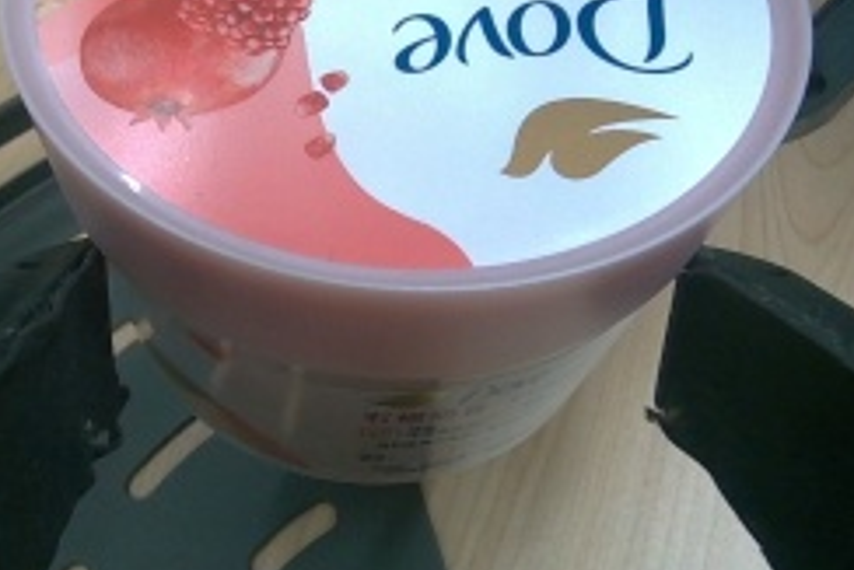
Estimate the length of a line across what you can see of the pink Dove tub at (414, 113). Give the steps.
Actual span ≈ 6.6 cm
Edge pixels: (54, 162), (764, 162)
Span in the image = 764 − 54 = 710 px
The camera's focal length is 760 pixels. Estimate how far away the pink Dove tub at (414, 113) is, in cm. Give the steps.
Distance from the camera = focal length × actual span ÷ span in the image = 760 × 6.6 ÷ 710 = 7.1 cm
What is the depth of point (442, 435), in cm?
9.2
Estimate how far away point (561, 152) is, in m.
0.069
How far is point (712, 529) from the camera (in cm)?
18.4
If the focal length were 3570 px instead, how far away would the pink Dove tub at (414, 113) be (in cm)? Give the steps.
Distance from the camera = focal length × actual span ÷ span in the image = 3570 × 6.6 ÷ 710 = 33.2 cm
